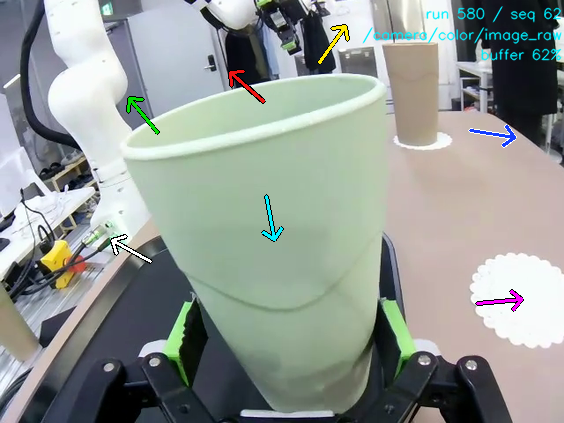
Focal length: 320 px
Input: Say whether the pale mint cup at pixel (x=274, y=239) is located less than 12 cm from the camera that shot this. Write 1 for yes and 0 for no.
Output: 1
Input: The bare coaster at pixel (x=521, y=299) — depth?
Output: 18.4 cm
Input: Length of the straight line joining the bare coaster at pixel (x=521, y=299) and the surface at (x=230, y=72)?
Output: 379.4 cm
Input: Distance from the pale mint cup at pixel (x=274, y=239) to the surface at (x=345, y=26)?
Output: 380.0 cm
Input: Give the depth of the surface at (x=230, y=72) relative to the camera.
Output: 343.2 cm
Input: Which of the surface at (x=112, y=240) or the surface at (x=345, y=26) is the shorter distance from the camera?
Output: the surface at (x=112, y=240)
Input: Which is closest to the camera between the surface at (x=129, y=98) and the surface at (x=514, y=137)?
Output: the surface at (x=514, y=137)
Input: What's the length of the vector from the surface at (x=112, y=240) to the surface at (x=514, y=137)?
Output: 77.9 cm
